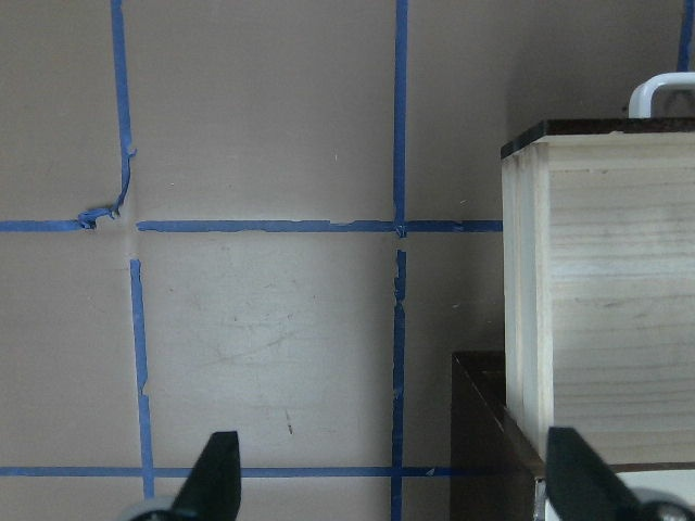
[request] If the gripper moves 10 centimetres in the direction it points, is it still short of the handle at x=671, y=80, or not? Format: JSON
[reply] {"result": true}
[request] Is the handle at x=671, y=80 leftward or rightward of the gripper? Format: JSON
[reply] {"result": "right"}
